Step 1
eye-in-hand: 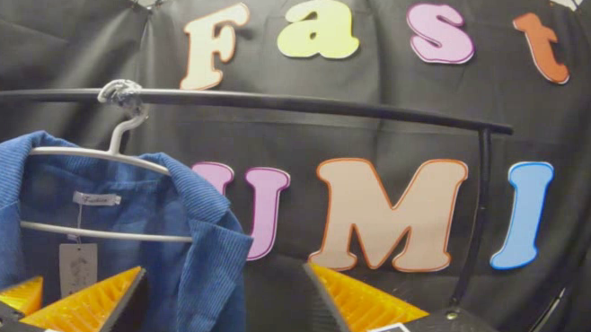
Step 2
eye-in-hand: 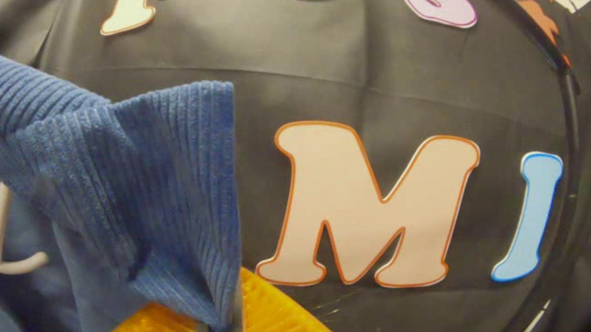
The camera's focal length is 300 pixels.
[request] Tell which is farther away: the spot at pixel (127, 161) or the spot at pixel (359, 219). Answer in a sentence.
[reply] Comparing the spot at pixel (127, 161) with the spot at pixel (359, 219), the object at greater depth is the spot at pixel (359, 219).
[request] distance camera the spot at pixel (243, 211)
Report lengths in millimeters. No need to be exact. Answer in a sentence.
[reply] Relative to the camera, the spot at pixel (243, 211) sits at a depth of 438 mm.
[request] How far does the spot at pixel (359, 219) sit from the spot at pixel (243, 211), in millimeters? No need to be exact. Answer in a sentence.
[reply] In the real scene, the spot at pixel (243, 211) and the spot at pixel (359, 219) are separated by 180 mm, point to point.
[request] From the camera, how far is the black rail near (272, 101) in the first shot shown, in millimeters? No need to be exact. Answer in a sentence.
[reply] Relative to the camera, the black rail near (272, 101) in the first shot shown sits at a depth of 295 mm.
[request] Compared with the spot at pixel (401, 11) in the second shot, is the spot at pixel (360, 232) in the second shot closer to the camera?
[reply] yes
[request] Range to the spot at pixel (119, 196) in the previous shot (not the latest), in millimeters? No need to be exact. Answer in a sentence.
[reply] The estimated depth of the spot at pixel (119, 196) in the previous shot (not the latest) from the camera is 273 mm.
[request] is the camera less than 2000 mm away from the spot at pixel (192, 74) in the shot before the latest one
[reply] yes
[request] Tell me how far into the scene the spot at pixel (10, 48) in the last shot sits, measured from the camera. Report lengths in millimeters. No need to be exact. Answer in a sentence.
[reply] The spot at pixel (10, 48) in the last shot has a depth from the camera of 403 mm.
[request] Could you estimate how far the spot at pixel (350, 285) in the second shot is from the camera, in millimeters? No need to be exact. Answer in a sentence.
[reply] The distance from the camera to the spot at pixel (350, 285) in the second shot is 436 mm.
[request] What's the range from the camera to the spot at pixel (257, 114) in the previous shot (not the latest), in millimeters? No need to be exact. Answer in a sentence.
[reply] The estimated depth of the spot at pixel (257, 114) in the previous shot (not the latest) from the camera is 758 mm.
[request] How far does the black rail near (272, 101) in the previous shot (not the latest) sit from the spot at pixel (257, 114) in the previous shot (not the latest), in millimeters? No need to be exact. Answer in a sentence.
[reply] Between the spot at pixel (257, 114) in the previous shot (not the latest) and the black rail near (272, 101) in the previous shot (not the latest), the distance is 477 mm.
